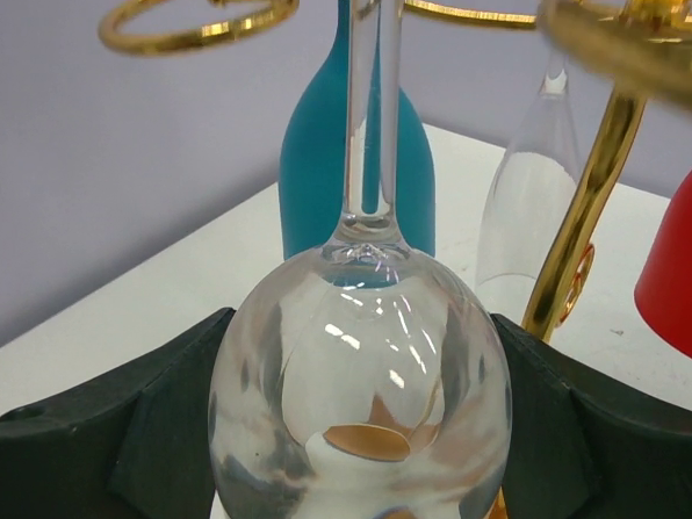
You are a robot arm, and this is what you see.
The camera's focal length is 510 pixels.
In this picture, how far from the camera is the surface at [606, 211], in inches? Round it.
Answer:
24in, roughly.
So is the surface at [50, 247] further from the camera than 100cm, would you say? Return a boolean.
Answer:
False
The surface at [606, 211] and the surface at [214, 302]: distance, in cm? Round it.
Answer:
Close to 47cm.
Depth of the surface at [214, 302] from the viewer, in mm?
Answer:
Estimated at 505mm.
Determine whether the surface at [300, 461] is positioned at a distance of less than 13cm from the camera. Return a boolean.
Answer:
True
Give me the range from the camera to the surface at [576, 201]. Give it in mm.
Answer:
I'd say 148mm.
